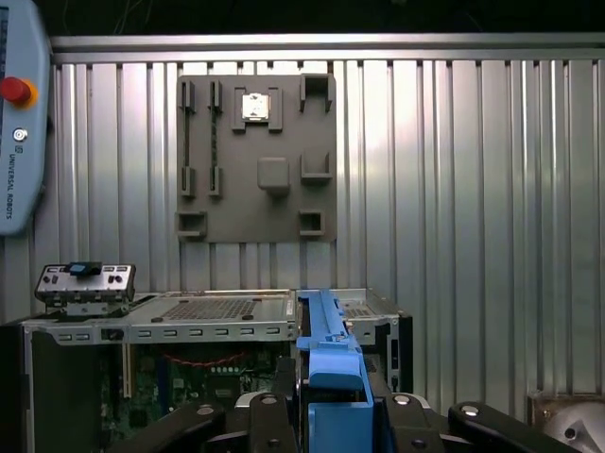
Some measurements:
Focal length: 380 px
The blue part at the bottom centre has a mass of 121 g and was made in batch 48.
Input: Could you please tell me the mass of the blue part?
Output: 121 g
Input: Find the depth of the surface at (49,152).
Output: 0.488 meters
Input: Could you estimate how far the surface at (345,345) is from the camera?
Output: 0.139 meters
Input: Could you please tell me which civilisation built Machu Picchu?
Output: The Inca
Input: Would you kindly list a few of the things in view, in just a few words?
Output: Open metal case, circuit board, grey holder, ribbed metal surface
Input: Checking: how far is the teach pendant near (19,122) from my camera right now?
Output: 0.453 meters
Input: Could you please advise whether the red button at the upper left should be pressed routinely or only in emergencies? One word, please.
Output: Emergencies
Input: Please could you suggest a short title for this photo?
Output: Robot workstation with opened electronics
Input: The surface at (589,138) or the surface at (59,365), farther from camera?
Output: the surface at (589,138)
